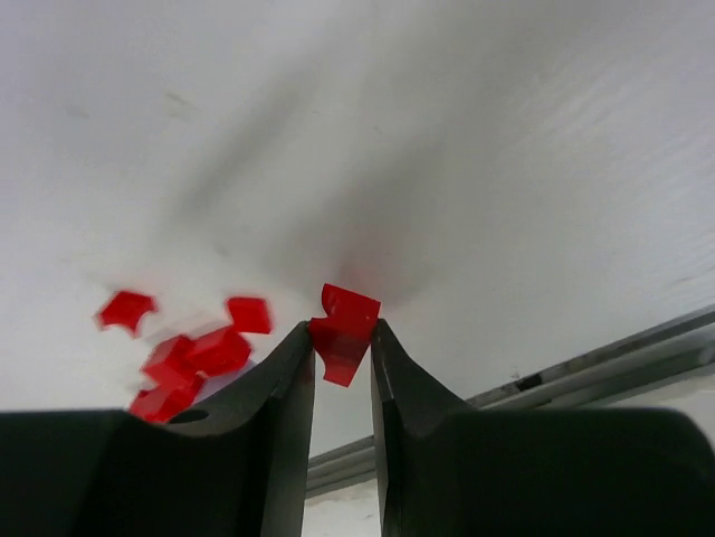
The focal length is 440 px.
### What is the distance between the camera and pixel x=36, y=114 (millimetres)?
Its depth is about 138 mm.

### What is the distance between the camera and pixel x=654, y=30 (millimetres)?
Its depth is about 96 mm.

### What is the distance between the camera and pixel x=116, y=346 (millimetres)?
Its depth is about 215 mm.

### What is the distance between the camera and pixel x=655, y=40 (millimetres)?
Its depth is about 97 mm.

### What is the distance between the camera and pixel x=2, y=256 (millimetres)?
Its depth is about 187 mm.

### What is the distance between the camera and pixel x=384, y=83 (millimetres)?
Its depth is about 113 mm.

